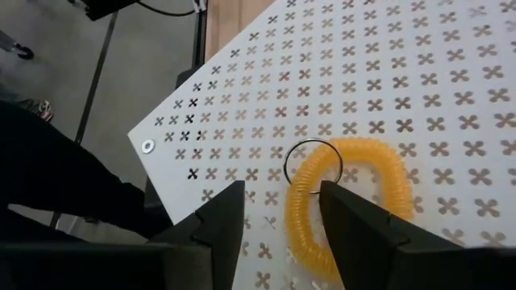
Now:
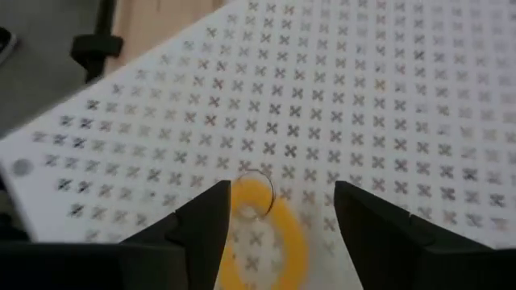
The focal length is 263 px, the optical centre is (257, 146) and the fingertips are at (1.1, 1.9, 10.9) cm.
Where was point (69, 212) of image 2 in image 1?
[187, 176]
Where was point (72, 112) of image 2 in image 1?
[181, 97]
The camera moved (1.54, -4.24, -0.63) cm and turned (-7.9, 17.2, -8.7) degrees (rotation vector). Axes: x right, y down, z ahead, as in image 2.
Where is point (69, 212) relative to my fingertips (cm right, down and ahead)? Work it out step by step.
Match in image 1: (187, 176)
Lens distortion: small
Corrected for the turn = (187, 176) rotated by (7.9, -17.2, 8.7) degrees = (91, 122)
Parallax in y = 122 − 212 = -90 px
Pixels from centre = 122 − 146 = -24 px
Depth = (focal length × move down − pixels from centre × move ahead) ÷ parallax = (263 × (-4.24) − (-24) × (-0.63)) ÷ (-90) = (-1115.12 − 15.12) ÷ (-90) = -1130.24 ÷ (-90) = 12.6 cm
Right of the camera = (x − centre x) × depth ÷ focal length = (69 − 257) × 12.6 ÷ 263 = -9.0 cm
Down from the camera = (y − centre y) × depth ÷ focal length = (212 − 146) × 12.6 ÷ 263 = 3.2 cm
From the fingertips = (right, down, depth) − fingertips = (-9.0, 3.2, 12.6) − (1.1, 1.9, 10.9) = (-10.1, 1.3, 1.7) cm
Between the fingers? no
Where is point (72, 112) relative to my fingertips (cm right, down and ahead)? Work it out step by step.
Match in image 1: (181, 97)
Lens distortion: small
Corrected for the turn = (181, 97) rotated by (7.9, -17.2, 8.7) degrees = (92, 28)
Parallax in y = 28 − 112 = -84 px
Pixels from centre = 28 − 146 = -118 px
Depth = (focal length × move down − pixels from centre × move ahead) ÷ parallax = (263 × (-4.24) − (-118) × (-0.63)) ÷ (-84) = (-1115.12 − 74.34) ÷ (-84) = -1189.46 ÷ (-84) = 14.2 cm
Right of the camera = (x − centre x) × depth ÷ focal length = (72 − 257) × 14.2 ÷ 263 = -10.0 cm
Down from the camera = (y − centre y) × depth ÷ focal length = (112 − 146) × 14.2 ÷ 263 = -1.8 cm
From the fingertips = (right, down, depth) − fingertips = (-10.0, -1.8, 14.2) − (1.1, 1.9, 10.9) = (-11.1, -3.7, 3.3) cm
Between the fingers? no
